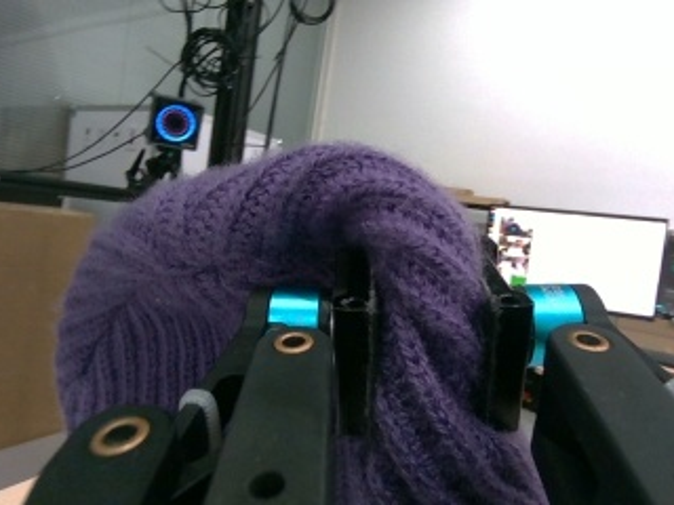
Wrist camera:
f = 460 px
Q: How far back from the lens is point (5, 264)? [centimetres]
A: Looks like 129 centimetres.
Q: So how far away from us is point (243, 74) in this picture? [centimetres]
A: That's 142 centimetres.
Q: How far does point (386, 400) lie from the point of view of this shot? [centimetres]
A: Roughly 8 centimetres from the viewpoint.
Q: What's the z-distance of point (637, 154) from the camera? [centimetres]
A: 271 centimetres or so.
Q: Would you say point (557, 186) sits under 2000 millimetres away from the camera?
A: No
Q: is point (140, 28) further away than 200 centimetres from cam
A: Yes
